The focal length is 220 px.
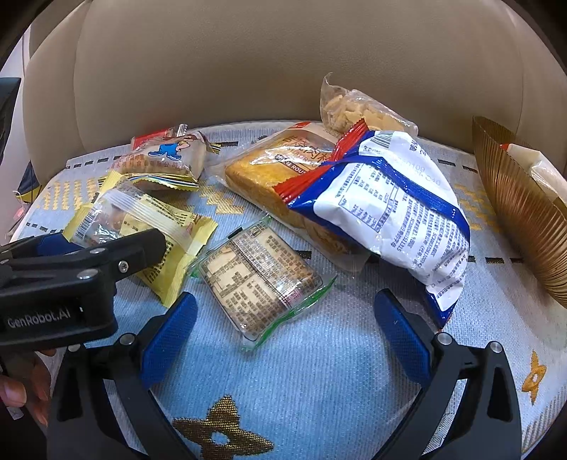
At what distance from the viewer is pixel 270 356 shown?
0.292 ft

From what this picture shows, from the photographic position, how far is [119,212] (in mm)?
101

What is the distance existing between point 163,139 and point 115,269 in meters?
0.147

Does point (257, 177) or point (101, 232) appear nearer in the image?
point (101, 232)

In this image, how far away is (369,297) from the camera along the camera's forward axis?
4.16 inches

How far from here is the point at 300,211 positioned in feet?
0.299

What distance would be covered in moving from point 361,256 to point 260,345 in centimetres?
6.8

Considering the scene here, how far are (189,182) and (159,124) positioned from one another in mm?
157

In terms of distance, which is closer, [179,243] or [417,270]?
[417,270]

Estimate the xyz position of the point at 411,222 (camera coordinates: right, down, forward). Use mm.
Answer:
(54, -7, 80)

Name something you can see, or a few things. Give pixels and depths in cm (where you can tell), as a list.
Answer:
- clear cracker packet (258, 280)
- gold ribbed basket (510, 205)
- orange bread loaf packet (262, 177): 13.8 cm
- white packet (535, 166)

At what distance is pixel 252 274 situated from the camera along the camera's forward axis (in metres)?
0.103

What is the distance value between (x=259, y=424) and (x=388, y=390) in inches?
2.39

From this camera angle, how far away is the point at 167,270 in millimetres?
106

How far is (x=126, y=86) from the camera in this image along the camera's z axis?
169 mm

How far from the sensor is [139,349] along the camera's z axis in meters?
0.059

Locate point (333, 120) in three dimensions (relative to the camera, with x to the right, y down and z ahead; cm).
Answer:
(3.9, -9.2, 14.9)

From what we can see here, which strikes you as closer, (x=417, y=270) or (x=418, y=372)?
(x=418, y=372)
